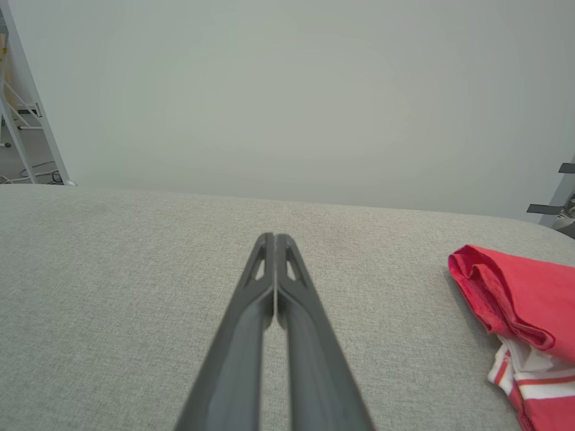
In camera coordinates, the spot at (57,398) has a depth of 7.4 inches.
The spot at (477,179) sits 24.1 inches from the camera.
The spot at (73,157) and the spot at (9,355) are 27.5 inches apart.
